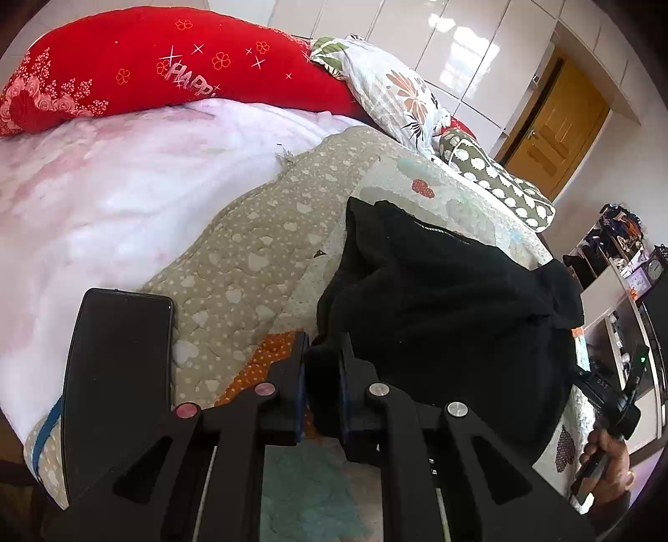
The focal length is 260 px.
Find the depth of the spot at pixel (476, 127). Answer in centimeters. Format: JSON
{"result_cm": 154.5}
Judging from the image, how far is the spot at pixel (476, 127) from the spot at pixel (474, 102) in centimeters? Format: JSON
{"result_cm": 21.6}
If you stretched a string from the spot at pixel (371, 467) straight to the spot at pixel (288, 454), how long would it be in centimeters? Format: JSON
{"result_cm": 5.5}
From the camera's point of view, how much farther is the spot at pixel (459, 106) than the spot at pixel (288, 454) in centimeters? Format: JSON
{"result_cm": 136.0}
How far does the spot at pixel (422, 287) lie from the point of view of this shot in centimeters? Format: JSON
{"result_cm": 18.9}
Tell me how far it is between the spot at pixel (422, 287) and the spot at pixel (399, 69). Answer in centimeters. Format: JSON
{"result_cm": 67.3}
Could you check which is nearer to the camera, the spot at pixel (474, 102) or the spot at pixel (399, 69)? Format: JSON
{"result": "spot at pixel (399, 69)"}
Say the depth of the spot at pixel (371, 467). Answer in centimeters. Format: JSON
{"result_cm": 12.8}
